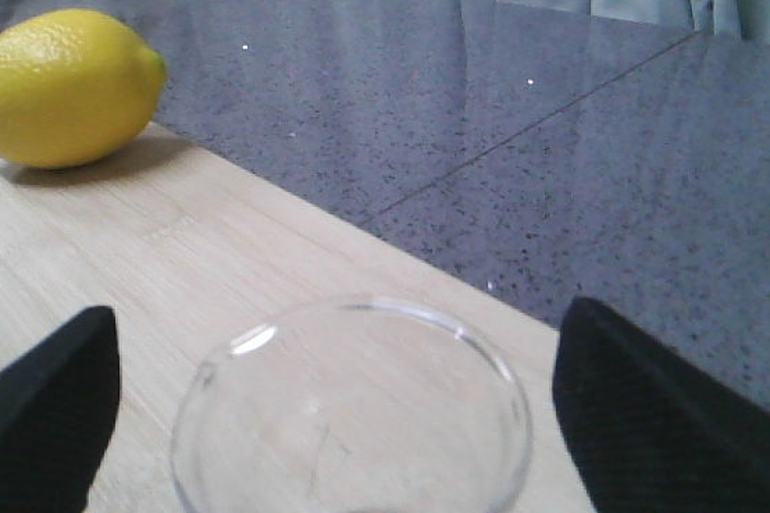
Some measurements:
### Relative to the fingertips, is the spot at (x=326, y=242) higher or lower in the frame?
Higher

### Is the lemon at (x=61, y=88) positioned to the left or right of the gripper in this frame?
Left

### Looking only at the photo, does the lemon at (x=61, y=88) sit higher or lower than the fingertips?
Higher

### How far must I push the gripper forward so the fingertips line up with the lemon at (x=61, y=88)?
167 millimetres

